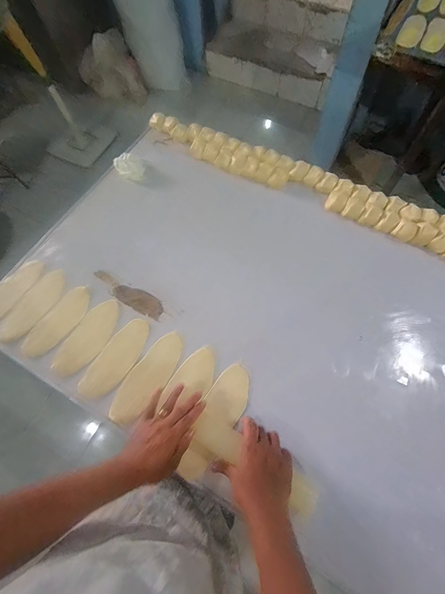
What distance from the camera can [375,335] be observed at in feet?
1.964

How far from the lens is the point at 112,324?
632 millimetres

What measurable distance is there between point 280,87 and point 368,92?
644 mm

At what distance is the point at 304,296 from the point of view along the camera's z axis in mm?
687

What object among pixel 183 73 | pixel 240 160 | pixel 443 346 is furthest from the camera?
pixel 183 73

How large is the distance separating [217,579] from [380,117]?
91.98 inches

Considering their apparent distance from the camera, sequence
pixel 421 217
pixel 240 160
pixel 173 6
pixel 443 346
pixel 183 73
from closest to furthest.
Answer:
pixel 443 346 < pixel 421 217 < pixel 240 160 < pixel 173 6 < pixel 183 73

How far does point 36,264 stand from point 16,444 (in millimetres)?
1173

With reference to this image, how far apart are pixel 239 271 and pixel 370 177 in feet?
6.057

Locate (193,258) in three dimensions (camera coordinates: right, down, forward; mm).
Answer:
(-77, -101, 739)

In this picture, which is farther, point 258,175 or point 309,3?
point 309,3

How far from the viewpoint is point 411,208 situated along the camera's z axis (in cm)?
68.9

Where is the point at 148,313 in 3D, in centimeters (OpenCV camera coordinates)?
(-16.6, 3.7, 63.9)

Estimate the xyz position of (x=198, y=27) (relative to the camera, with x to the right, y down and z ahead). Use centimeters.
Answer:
(-16.7, -189.0, 199.2)

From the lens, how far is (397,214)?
0.683m

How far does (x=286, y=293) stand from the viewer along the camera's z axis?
2.301ft

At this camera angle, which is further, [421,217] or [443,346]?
[421,217]

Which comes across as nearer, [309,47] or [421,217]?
[421,217]

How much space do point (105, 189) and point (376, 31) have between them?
127.3 centimetres

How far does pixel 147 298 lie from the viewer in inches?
26.26

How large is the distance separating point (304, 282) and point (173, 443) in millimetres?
456

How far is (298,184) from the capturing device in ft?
2.455

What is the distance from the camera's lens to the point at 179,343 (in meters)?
0.606
